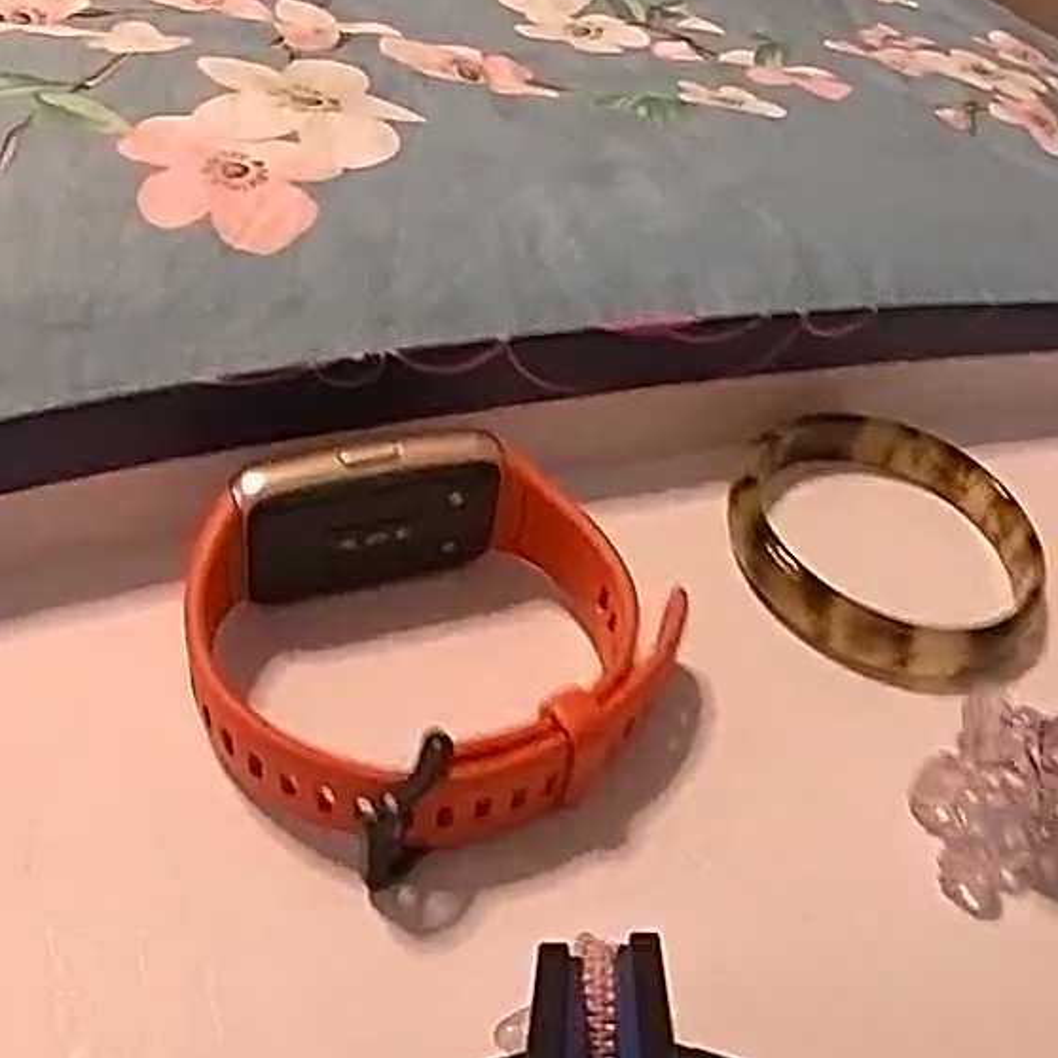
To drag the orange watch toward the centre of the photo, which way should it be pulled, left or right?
right

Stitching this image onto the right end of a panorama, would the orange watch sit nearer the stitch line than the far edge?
yes

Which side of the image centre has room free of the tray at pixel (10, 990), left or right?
right

